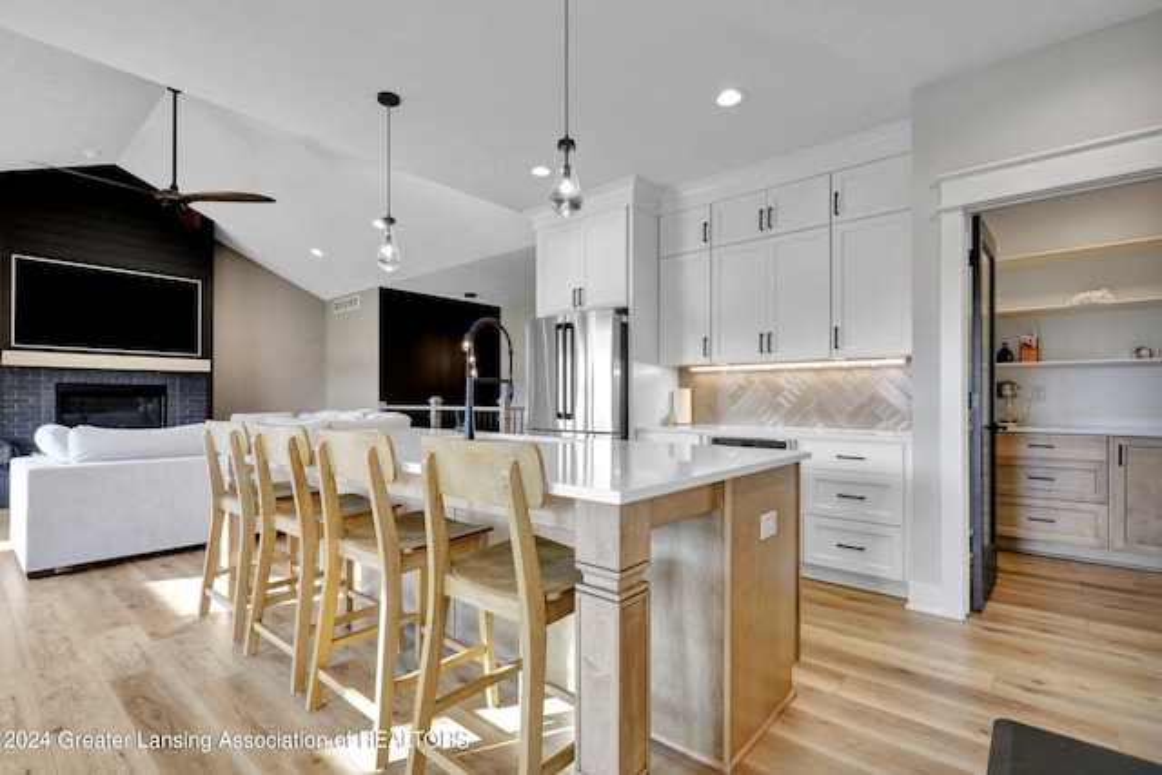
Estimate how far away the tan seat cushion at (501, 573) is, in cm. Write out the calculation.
Edges: (451, 565), (580, 574)
Actual size ≈ 37.0 cm
Size in the image = √((580 − 451)² + (574 − 565)²) = 129 px
Focal length ≈ 570 px
Depth = focal length × actual size ÷ size in the image = 570 × 37.0 ÷ 129 = 163.5 cm
